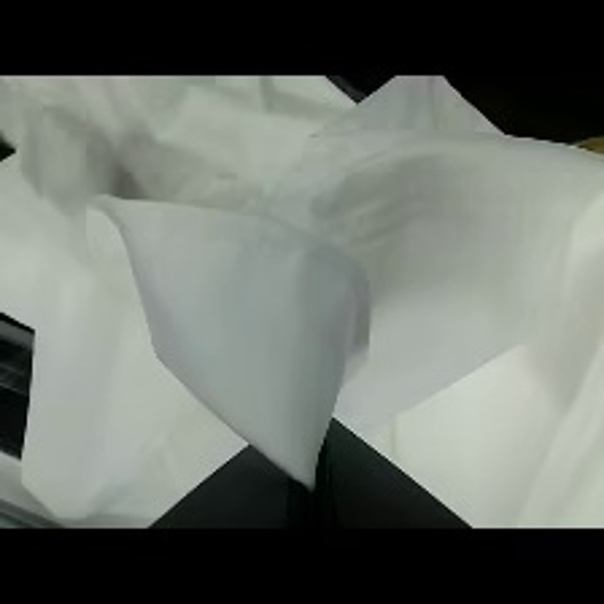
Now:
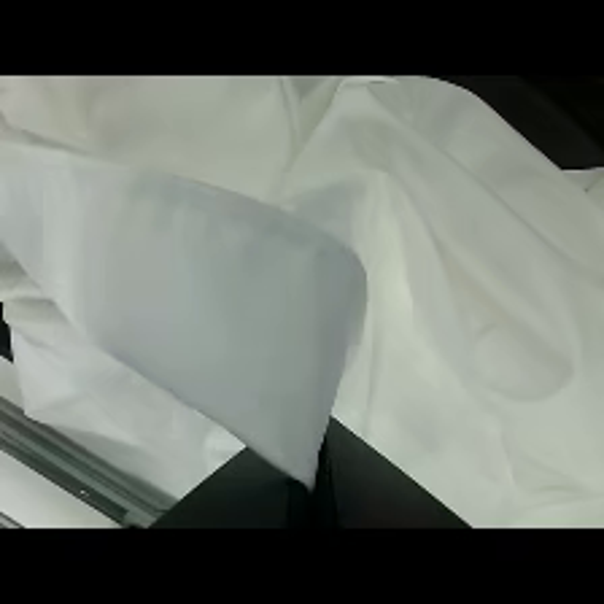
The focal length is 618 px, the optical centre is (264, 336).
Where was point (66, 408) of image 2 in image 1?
[66, 481]
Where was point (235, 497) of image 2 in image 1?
on the gripper
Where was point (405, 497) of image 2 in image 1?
on the gripper
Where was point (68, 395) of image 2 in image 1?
[69, 466]
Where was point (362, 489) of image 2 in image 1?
on the gripper
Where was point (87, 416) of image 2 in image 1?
[87, 486]
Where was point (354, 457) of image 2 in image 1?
on the gripper
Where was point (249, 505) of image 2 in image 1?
on the gripper
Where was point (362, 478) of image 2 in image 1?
on the gripper
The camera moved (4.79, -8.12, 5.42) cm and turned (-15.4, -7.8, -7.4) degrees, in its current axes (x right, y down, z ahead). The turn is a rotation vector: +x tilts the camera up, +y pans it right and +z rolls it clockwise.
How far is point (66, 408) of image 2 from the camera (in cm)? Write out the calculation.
Same point in image 1: (66, 481)
Lens distortion: small
Corrected for the turn = (66, 481) rotated by (15.4, 7.8, 7.4) degrees = (153, 291)
Parallax in y = 291 - 408 = -117 px
Pixels from centre = 291 - 336 = -45 px
Depth = (focal length * move down - pixels from centre * move ahead) / parallax = (618 * (-8.12) - (-45) * 5.42) / (-117) = (-5018.16 - (-243.9)) / (-117) = -4774.26 / (-117) = 40.8 cm
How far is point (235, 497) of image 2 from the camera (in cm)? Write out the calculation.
Same point in image 1: it moves with the camera, so can't triangulate
Depth ≈ 11.6 cm
